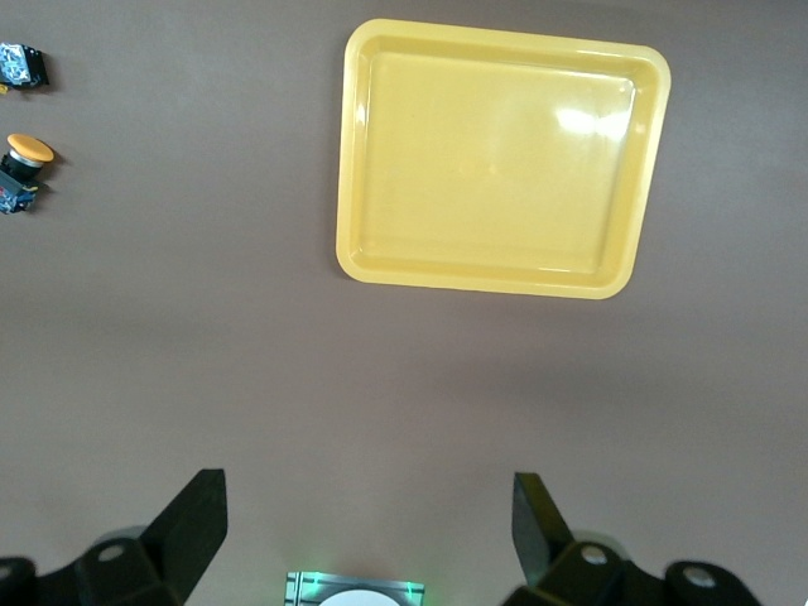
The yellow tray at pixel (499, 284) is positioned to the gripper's right.
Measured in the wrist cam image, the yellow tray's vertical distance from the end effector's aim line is 37 mm up.
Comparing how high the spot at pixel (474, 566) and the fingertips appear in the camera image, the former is lower.
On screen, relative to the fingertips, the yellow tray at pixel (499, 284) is higher.
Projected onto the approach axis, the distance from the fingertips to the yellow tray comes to 396 mm.
